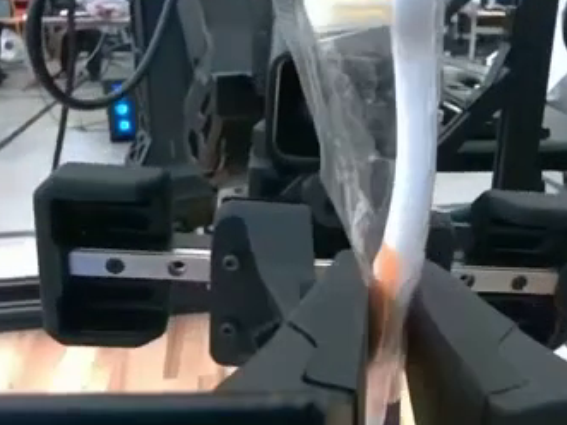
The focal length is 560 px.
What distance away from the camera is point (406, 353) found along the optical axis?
9.1 cm

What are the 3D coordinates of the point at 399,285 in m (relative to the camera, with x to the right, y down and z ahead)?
(0.019, 0.012, 0.089)

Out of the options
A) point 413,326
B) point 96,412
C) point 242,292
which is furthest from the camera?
point 242,292

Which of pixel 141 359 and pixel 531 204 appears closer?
pixel 531 204

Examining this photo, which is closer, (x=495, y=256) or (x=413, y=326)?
(x=413, y=326)

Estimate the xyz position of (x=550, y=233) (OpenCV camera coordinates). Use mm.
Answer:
(95, 8, 190)

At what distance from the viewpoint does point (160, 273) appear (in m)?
0.19

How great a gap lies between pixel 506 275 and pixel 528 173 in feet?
1.24

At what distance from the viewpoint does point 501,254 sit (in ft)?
0.64

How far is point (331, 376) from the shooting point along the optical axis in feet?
0.20

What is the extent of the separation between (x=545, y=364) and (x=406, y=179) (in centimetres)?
3.6

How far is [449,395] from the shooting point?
0.229ft

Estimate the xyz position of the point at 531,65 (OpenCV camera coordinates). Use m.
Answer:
(0.233, -0.137, 0.495)

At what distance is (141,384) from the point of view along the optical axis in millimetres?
474

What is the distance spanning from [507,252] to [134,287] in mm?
133

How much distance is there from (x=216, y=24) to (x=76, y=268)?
0.629ft

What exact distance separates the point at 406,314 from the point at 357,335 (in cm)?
1.9

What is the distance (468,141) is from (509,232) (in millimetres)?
410

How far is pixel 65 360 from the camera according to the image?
505 mm

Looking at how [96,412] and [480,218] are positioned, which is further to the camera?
[480,218]

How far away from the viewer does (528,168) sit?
0.53 metres

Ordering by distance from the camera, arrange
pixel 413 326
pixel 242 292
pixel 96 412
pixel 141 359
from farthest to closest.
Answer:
pixel 141 359 → pixel 242 292 → pixel 413 326 → pixel 96 412

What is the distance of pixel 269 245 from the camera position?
0.17 m
